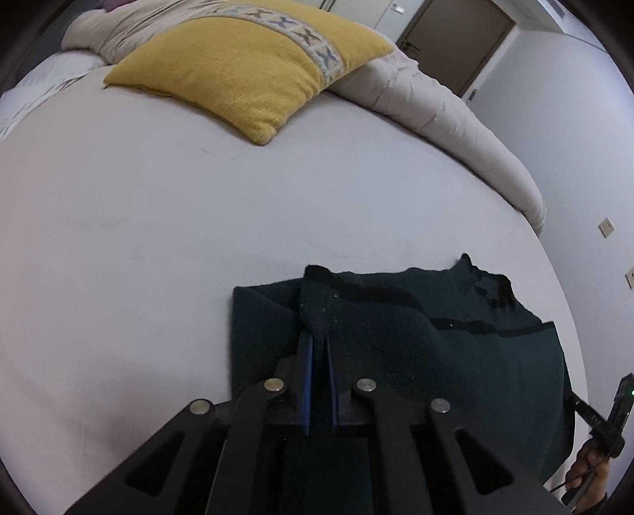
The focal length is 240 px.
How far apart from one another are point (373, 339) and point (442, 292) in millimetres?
100

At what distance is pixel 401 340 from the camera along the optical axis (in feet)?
0.436

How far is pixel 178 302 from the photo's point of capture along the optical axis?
4.71 inches

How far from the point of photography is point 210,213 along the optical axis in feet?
0.525

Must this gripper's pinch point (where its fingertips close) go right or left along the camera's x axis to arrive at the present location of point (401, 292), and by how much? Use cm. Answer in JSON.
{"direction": "right", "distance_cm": 5.8}

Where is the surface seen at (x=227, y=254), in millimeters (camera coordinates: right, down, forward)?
(-57, -12, 149)

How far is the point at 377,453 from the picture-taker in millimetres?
50

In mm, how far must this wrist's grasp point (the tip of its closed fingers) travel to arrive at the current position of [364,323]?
29

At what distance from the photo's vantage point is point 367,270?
0.187 m

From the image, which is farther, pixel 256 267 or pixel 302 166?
pixel 302 166

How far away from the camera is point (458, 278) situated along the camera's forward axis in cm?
21.3

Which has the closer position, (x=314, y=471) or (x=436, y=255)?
(x=314, y=471)

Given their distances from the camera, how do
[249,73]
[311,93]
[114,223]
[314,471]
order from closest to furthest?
[314,471] → [114,223] → [249,73] → [311,93]

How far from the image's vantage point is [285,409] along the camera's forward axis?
0.230 feet

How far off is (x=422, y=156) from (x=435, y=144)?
0.547 ft

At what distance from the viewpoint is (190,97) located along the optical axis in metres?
0.220

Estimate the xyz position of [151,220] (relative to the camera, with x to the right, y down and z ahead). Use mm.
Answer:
(-115, -36, 138)

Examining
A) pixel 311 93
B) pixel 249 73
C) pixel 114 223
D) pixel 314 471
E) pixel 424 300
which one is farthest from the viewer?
pixel 311 93

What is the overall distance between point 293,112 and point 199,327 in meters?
0.268

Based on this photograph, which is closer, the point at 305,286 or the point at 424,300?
the point at 305,286

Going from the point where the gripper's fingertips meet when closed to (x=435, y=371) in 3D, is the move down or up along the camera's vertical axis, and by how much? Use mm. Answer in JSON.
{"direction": "down", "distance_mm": 25}

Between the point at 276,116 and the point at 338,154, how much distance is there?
9.0 cm

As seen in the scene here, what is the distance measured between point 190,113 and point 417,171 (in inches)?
13.70

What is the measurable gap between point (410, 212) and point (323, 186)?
0.368 feet

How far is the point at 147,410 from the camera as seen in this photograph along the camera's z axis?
83 millimetres

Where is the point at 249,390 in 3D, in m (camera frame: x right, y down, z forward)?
(-0.023, 0.040, 0.074)

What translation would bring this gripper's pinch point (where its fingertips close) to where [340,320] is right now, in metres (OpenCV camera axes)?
(0.013, -0.008, 0.004)
